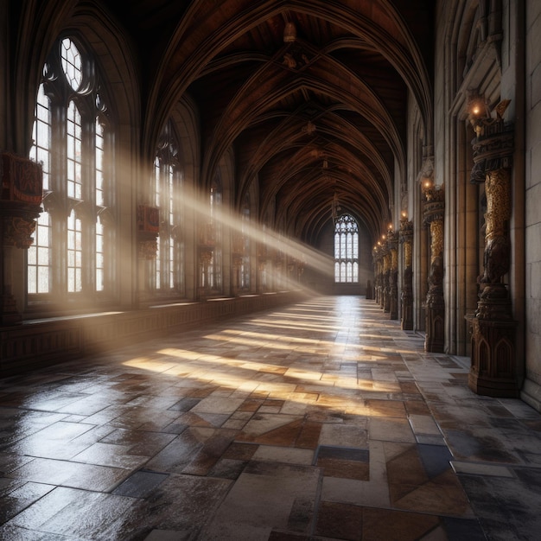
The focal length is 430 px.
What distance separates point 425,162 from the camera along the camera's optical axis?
34.5ft

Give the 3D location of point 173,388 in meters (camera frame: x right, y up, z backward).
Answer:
(-1.26, -1.53, -5.62)

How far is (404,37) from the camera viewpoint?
1046cm

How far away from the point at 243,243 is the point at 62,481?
55.5 feet

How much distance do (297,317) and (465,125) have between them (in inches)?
435

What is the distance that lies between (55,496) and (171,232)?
12.3 meters

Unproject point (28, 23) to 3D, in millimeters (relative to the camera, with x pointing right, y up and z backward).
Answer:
(-3943, 4013, -7023)

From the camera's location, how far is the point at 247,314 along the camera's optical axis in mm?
19984

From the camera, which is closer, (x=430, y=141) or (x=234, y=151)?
(x=430, y=141)

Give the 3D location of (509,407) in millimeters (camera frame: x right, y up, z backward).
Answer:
(2611, -1497, -4719)

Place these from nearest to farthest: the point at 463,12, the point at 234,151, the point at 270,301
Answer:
the point at 463,12
the point at 234,151
the point at 270,301

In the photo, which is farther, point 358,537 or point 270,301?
point 270,301

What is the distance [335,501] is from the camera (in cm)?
272

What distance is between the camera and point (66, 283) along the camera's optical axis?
919cm

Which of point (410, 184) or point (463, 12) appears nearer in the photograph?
point (463, 12)

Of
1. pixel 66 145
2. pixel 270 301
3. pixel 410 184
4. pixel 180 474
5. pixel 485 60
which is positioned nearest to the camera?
pixel 180 474

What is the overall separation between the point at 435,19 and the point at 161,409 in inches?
408

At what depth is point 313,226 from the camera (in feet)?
142

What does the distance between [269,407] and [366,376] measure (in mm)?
2186

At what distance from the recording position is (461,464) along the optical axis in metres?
3.29

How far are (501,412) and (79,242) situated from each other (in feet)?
29.6

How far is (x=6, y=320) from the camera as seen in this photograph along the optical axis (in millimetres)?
6562

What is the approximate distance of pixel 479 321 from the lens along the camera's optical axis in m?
5.28
